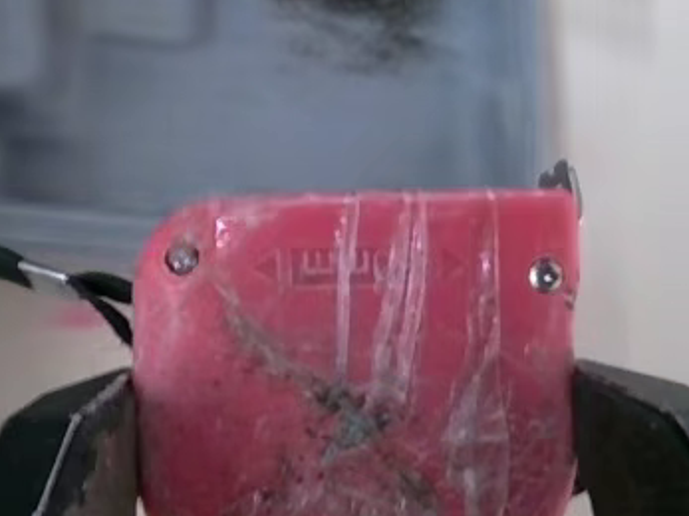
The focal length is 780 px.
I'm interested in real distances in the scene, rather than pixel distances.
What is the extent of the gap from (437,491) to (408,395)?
0.012m

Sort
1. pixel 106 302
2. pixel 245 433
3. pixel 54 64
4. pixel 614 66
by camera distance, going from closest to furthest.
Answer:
pixel 245 433 < pixel 106 302 < pixel 54 64 < pixel 614 66

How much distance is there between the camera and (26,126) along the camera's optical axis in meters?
0.143

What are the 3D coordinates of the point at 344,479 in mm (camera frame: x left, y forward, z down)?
(0, 90, 26)

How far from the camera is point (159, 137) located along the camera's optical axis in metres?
0.153

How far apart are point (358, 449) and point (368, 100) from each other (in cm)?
9.2

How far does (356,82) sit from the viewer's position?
16.5 cm

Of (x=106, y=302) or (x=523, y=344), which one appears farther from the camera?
(x=106, y=302)

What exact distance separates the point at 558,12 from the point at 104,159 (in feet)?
0.353

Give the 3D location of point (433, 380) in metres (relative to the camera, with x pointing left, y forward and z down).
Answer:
(-0.010, 0.092, 0.015)

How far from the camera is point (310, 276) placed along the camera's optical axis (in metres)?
0.093

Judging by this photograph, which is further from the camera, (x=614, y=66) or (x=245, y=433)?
(x=614, y=66)

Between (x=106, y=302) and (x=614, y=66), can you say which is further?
(x=614, y=66)

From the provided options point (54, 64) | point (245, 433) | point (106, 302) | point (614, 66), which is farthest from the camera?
point (614, 66)

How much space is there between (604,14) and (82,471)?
0.163 m

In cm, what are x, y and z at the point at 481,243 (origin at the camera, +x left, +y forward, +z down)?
(-1.6, 9.6, -0.2)

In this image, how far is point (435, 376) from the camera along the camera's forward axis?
9.3cm

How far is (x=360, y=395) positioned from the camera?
0.300ft

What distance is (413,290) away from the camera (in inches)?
3.71

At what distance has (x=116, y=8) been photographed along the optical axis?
156 mm

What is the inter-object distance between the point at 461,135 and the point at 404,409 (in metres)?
0.087

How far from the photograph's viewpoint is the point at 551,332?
0.096 meters
